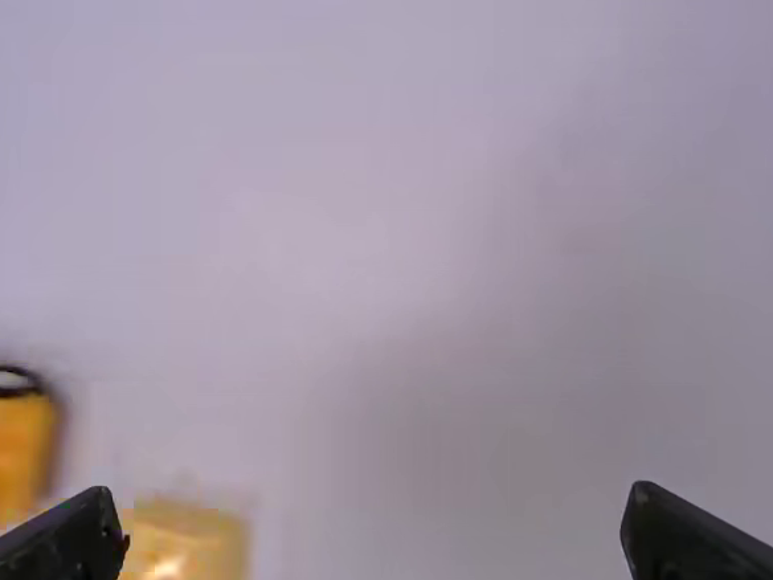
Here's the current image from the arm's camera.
> how far sideways is the yellow block @ (185, 566) from the tool tip
Give it in inches.
left by 3
> I need the approach-axis distance from the fingertips to the yellow block @ (185, 566). Give it in inches.
3
